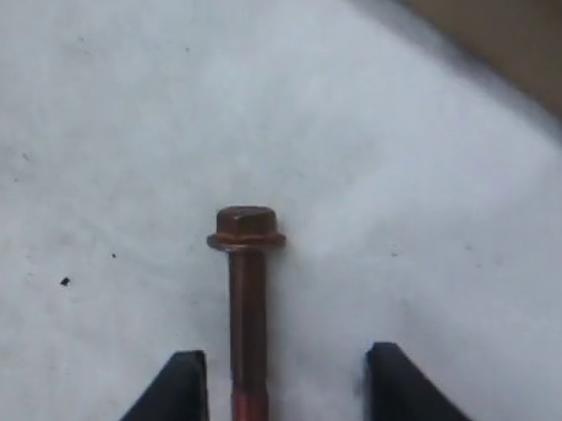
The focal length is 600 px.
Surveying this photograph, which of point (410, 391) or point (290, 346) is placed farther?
point (290, 346)

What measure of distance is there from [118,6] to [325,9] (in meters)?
0.054

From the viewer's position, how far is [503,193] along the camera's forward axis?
6.22 inches

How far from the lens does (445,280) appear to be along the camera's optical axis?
16.0 centimetres

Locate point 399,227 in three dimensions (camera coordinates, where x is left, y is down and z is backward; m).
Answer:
(-0.031, 0.004, -0.159)

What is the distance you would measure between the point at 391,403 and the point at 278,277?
0.069 m

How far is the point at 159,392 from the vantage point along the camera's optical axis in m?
0.096

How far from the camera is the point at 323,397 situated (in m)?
0.163

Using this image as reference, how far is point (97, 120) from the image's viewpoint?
0.159m

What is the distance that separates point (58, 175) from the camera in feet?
0.526

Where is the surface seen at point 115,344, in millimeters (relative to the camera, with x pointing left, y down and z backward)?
(45, 36, -164)

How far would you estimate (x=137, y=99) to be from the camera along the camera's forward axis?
0.158 metres

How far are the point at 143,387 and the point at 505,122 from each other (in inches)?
4.72

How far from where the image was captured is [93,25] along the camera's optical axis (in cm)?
15.7

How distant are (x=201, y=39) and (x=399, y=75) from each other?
0.173 feet

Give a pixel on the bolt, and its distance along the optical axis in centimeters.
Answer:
(243, 344), 15.7 centimeters

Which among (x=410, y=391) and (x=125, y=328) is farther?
(x=125, y=328)

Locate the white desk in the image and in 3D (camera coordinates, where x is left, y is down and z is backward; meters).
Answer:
[33,122], at (0.065, -0.023, -0.159)
